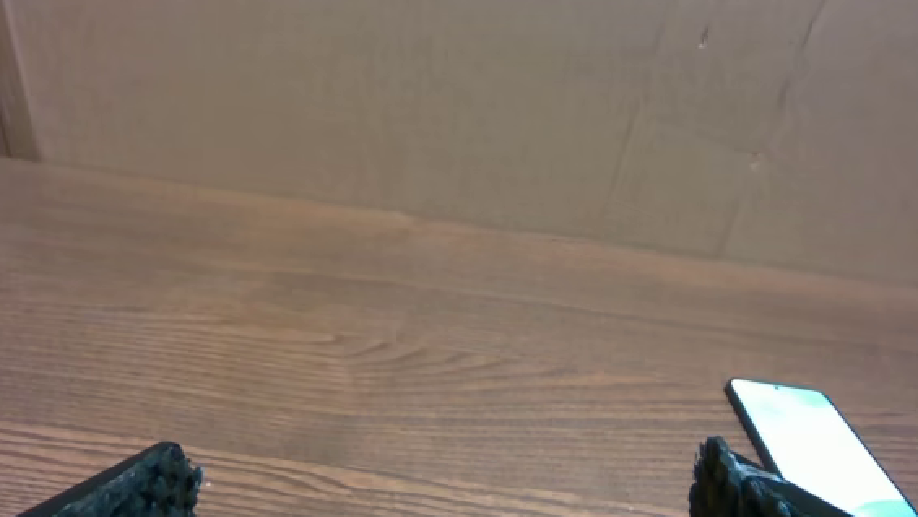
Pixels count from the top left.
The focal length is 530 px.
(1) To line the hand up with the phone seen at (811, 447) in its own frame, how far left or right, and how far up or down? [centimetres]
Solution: 23.6 centimetres to the right, then 17.3 centimetres down
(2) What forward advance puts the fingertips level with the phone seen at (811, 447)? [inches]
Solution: 7.5 inches
